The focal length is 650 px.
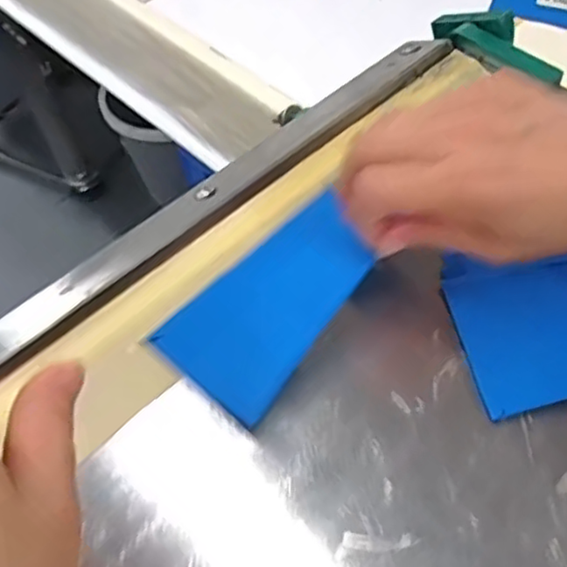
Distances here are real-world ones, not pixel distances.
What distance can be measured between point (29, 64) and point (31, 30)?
56.7 centimetres

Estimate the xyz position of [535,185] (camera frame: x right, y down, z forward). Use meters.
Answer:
(0.098, -0.038, 0.242)

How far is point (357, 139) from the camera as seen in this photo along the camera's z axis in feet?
0.914

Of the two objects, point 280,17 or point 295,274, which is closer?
point 295,274

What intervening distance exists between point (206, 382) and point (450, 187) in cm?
14.4

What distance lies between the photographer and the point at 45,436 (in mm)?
181

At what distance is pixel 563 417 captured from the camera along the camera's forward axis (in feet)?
0.925

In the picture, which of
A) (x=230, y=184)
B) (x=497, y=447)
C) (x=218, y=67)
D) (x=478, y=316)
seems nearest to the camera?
(x=497, y=447)

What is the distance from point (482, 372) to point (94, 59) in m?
0.755

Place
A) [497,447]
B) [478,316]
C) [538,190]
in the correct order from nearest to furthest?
[538,190] < [497,447] < [478,316]

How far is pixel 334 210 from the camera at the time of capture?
0.312 metres

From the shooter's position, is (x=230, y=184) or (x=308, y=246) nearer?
(x=308, y=246)

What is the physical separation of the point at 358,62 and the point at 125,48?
264mm

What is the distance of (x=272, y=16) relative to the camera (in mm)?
722

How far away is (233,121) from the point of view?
2.305 ft

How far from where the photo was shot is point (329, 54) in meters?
0.716

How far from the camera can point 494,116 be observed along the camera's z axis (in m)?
0.250

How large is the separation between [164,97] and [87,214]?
3.217 ft

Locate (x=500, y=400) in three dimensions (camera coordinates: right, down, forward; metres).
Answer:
(0.100, 0.054, 0.287)

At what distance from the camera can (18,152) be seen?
5.653ft

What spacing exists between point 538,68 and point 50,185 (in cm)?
145.5

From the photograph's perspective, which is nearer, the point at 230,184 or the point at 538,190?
the point at 538,190

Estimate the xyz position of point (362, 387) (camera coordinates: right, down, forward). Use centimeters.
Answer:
(4.7, 6.1, 37.4)
